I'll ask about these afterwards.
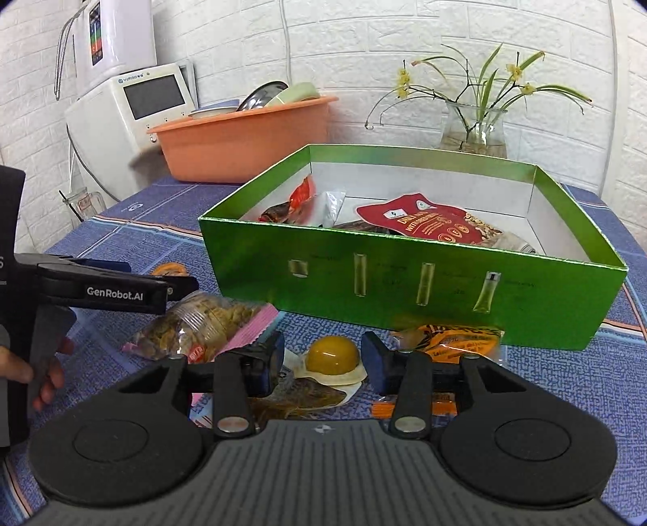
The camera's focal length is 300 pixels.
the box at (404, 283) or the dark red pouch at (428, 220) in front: The box.
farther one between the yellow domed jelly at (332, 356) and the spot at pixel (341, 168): The spot at pixel (341, 168).
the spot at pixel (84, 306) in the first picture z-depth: 5 inches.
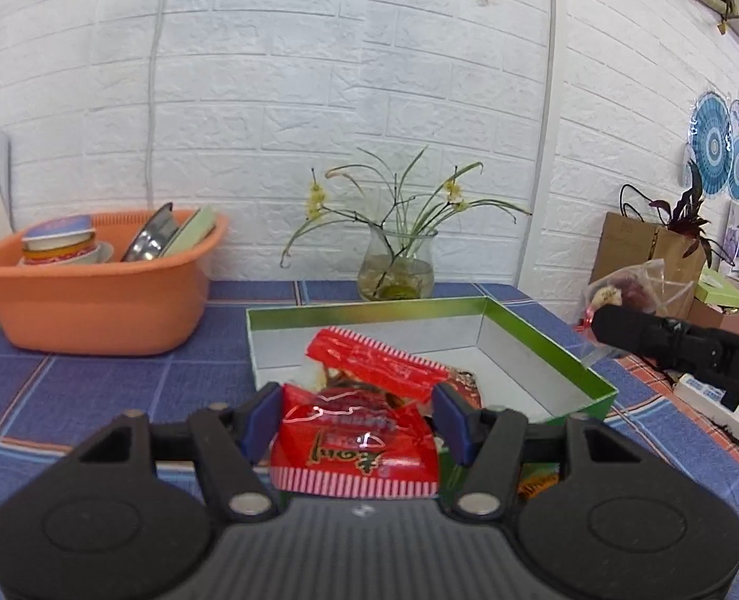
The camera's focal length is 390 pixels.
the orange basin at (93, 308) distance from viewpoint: 12 inches.
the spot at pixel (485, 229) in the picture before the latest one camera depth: 10 inches.
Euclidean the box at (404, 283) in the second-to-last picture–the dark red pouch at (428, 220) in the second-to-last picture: 4 inches.
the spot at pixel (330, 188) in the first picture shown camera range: 14 inches.
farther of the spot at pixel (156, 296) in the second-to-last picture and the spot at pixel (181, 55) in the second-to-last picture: The spot at pixel (181, 55) in the second-to-last picture.
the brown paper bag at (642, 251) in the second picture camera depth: 25 inches.
